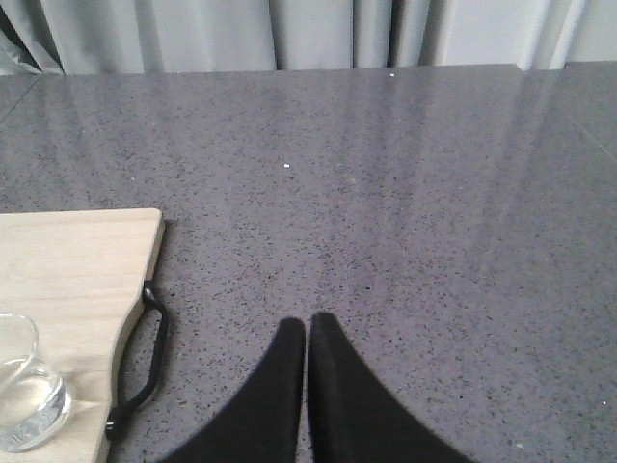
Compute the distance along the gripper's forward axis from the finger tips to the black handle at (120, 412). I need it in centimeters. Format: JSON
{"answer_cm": 11.8}
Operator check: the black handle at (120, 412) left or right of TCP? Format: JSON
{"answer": "left"}
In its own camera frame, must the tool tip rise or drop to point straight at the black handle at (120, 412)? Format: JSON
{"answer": "down"}
